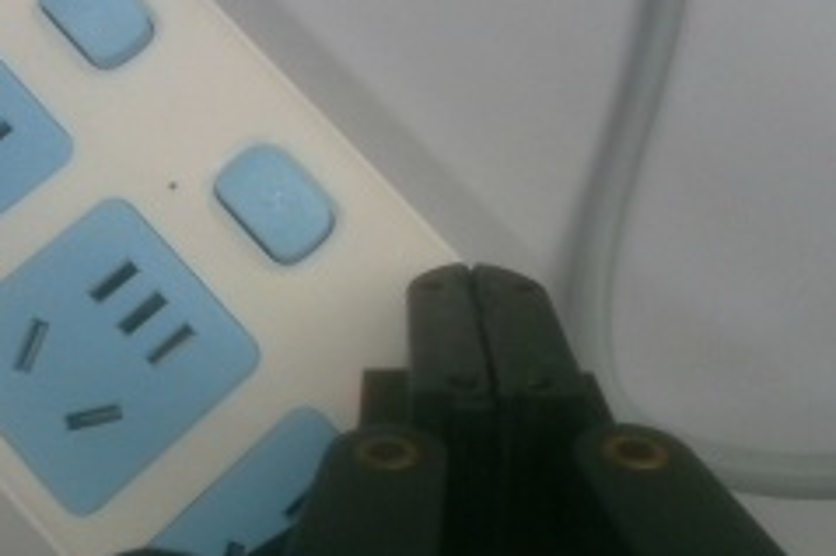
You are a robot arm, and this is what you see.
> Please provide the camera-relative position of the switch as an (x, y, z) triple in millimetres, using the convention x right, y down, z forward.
[-19, -11, 115]
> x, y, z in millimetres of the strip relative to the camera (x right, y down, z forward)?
[-49, -2, 111]
